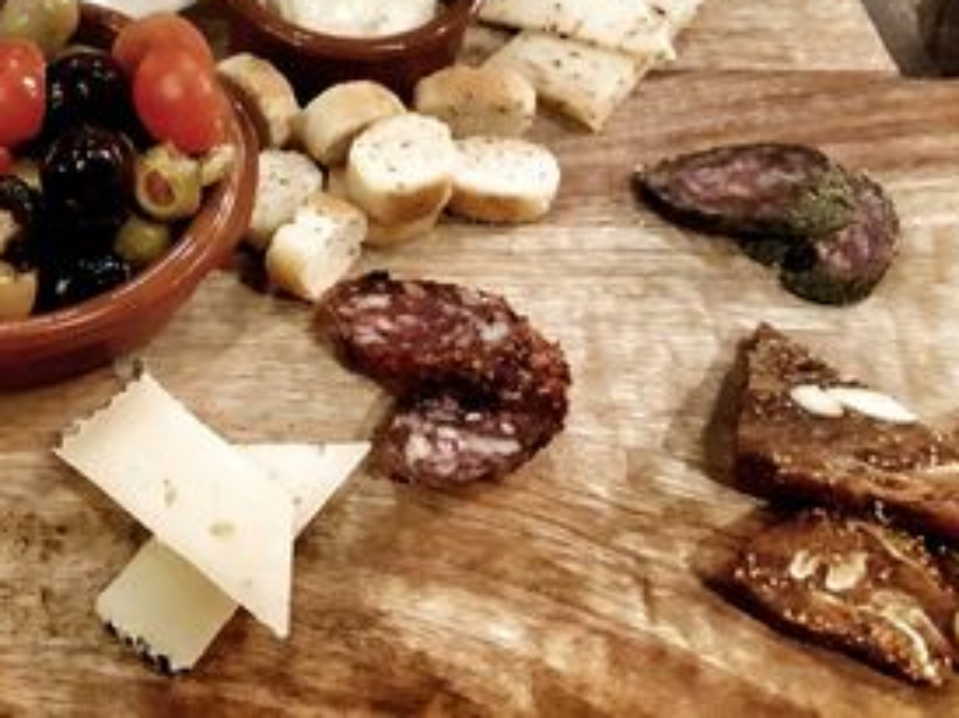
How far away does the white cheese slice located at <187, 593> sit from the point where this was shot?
Approximately 530 mm.
